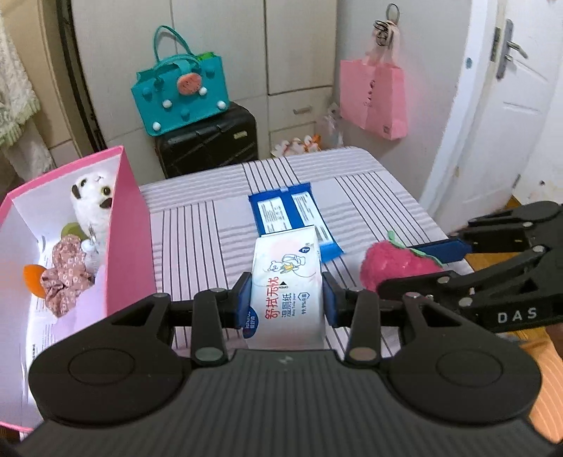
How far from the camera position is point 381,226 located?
0.322 m

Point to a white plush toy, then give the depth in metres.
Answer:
[93,197], 0.223 metres

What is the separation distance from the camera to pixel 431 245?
0.583 ft

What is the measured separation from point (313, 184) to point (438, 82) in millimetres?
619

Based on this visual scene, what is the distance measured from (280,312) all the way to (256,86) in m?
1.051

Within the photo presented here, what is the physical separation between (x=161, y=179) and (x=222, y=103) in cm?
46.1

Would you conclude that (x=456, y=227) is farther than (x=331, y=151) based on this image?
Yes

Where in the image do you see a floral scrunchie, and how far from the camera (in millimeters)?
(67, 272), 195 millimeters

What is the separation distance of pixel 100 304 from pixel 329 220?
0.275 m

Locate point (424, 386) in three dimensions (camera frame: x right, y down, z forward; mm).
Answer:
(31, 38, 43)

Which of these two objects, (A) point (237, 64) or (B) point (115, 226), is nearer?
(B) point (115, 226)

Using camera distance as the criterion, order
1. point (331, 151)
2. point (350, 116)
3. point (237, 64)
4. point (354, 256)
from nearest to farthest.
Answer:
point (354, 256), point (331, 151), point (237, 64), point (350, 116)

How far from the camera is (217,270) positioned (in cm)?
27.4

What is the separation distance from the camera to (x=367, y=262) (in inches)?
6.78

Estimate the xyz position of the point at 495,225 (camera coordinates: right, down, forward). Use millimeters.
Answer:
(155, 6, 146)

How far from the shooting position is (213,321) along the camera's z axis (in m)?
0.080

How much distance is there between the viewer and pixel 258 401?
43 mm

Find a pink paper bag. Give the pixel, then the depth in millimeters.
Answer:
[375, 98], 839 millimeters

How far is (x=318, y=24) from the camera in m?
0.897

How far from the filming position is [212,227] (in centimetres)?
31.9

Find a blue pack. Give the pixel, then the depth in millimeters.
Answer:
[292, 214], 312 millimeters

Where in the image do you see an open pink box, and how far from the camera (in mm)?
(128,225), 223 mm

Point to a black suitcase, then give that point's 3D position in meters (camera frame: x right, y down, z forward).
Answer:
[208,141], at (-0.248, -0.249, 0.815)
